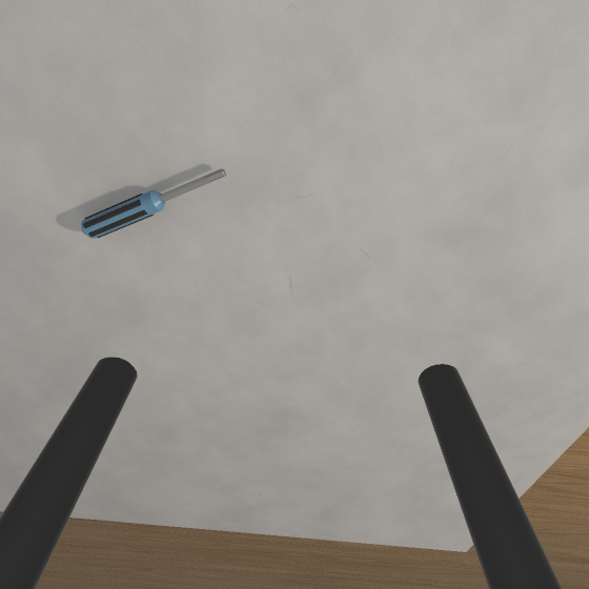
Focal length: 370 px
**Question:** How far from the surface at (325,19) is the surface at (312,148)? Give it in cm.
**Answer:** 5.6

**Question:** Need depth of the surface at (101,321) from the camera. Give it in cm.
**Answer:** 27.3

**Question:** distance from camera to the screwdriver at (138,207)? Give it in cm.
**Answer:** 20.8

